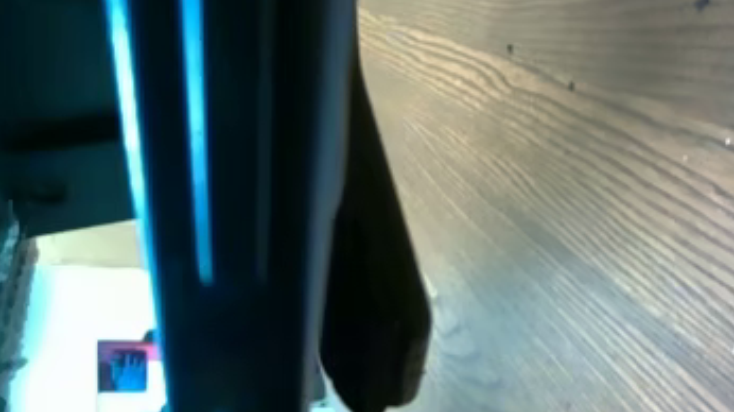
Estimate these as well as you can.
Query: Depth of the spot at [618, 362] minus depth of the spot at [711, 49] in centimeters? Format: JSON
Result: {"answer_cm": 3.9}
Query: How far back from the lens is the spot at [650, 302] in centimeters? Format: JSON
Result: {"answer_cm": 26.7}
Query: The spot at [406, 96] vs the spot at [49, 43]: how much deeper into the scene is the first in centimeters? Format: JSON
Result: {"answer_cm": 43.1}
Query: I want to know how far the spot at [26, 20] is from the camera. [centimeters] Format: JSON
Result: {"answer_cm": 9.8}
